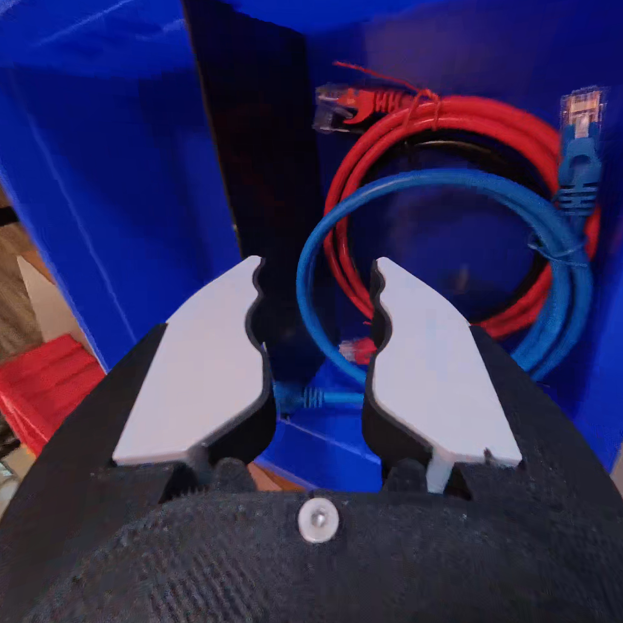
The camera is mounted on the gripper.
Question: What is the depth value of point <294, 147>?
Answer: Around 0.166 m

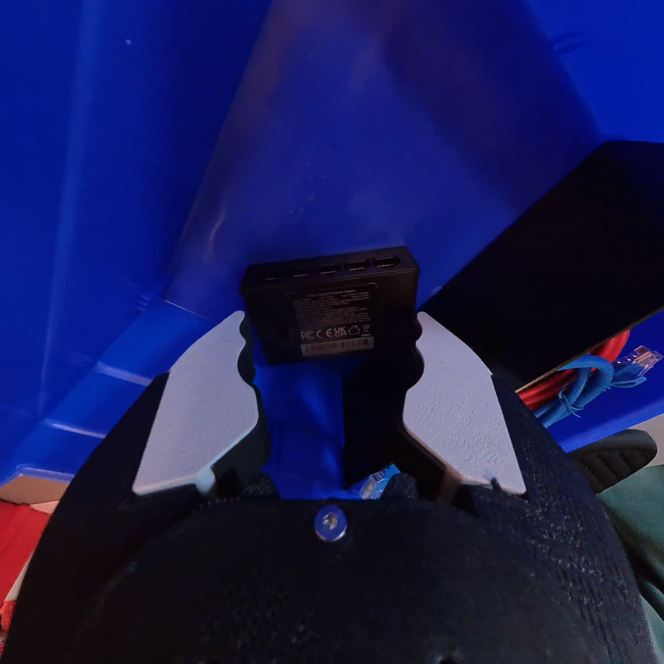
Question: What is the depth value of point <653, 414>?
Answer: Around 0.171 m

